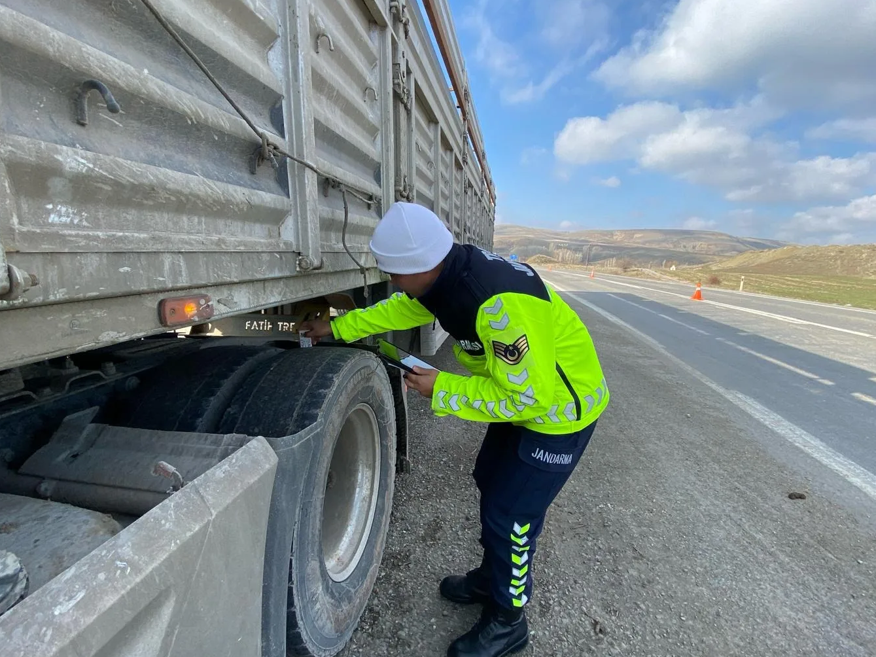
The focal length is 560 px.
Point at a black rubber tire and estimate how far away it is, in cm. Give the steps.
Position in the image: (291, 413)
Edge pixels: (314, 350), (333, 656)
Span in the image = sqrt((333 - 314)**2 + (656 - 350)**2) = 307 px
Actual span ~ 96.8 cm
Distance from the camera = focal length * actual span / span in the image = 560 * 96.8 / 307 = 176.6 cm
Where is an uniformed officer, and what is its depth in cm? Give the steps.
Position in the image: (498, 391)
Edge pixels: (426, 209), (526, 642)
Span in the image = sqrt((526 - 426)**2 + (642 - 209)**2) = 444 px
Actual span ~ 150.6 cm
Distance from the camera = focal length * actual span / span in the image = 560 * 150.6 / 444 = 189.9 cm
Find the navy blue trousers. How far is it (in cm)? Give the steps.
Position in the image: (519, 500)
Edge pixels: (498, 603), (534, 431)
Span in the image = sqrt((534 - 498)**2 + (603 - 431)**2) = 176 px
Actual span ~ 62.0 cm
Distance from the camera = focal length * actual span / span in the image = 560 * 62.0 / 176 = 197.3 cm
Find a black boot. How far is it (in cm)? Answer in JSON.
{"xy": [490, 639], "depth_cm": 197.2}
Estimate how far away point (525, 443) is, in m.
1.936
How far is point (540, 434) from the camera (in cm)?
191.5
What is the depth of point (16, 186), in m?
1.001
